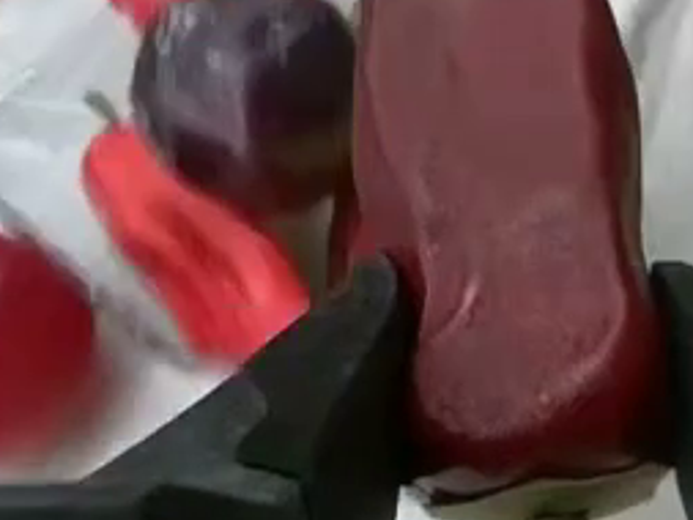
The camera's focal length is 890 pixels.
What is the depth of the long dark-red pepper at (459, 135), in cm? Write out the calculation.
Real size ≈ 3.7 cm
Endpoints: (354, 147), (640, 115)
Apparent size = √((640 − 354)² + (147 − 115)²) = 288 px
Depth = focal length × real size / apparent size = 890 × 3.7 / 288 = 11.4 cm
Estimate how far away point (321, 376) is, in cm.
7.5
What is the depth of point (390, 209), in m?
0.11
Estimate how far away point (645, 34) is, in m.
0.32
